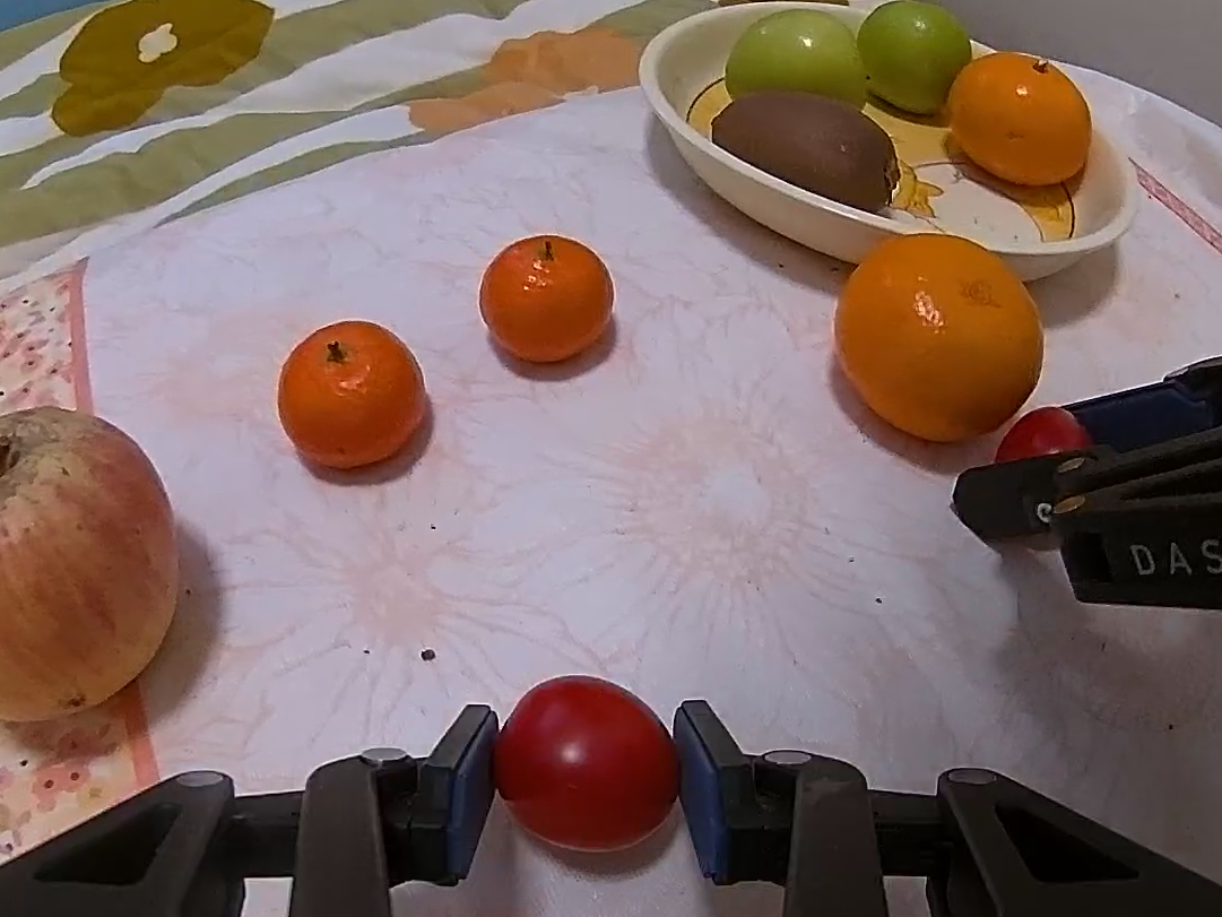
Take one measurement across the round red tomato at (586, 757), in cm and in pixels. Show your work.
Real span ≈ 3.1 cm
Endpoints: (586, 676), (586, 853)
Apparent span = 853 - 676 = 177 px
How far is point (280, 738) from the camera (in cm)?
17.3
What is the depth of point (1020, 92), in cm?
25.6
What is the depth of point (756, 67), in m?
0.269
